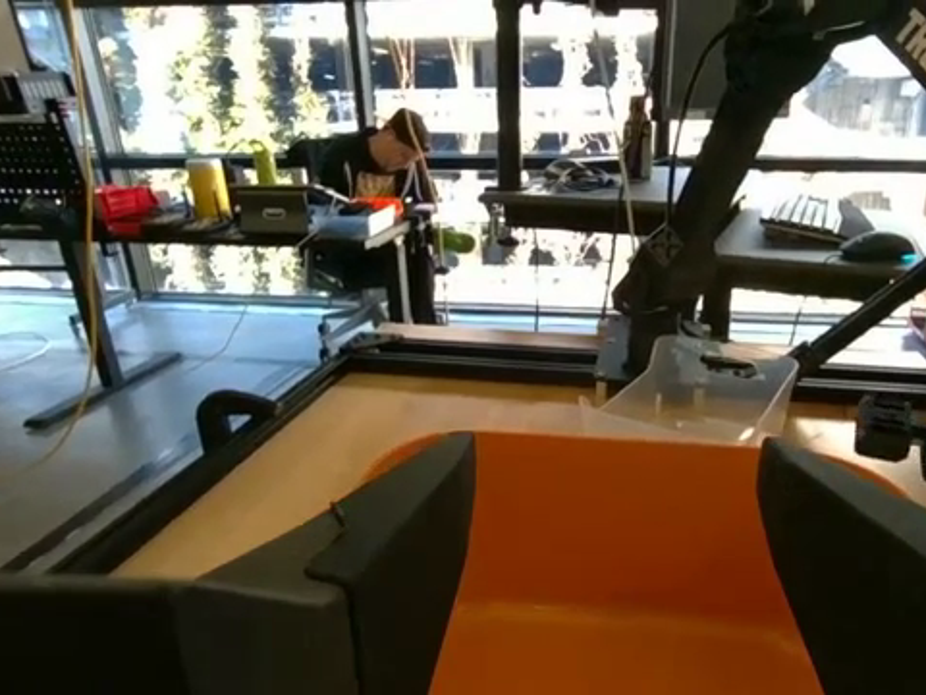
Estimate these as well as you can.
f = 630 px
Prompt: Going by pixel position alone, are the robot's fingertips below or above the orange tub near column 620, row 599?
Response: Above.

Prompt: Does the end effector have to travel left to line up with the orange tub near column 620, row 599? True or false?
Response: False.

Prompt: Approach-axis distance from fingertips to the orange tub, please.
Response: 214mm.

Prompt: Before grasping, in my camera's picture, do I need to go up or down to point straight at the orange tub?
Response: Down.

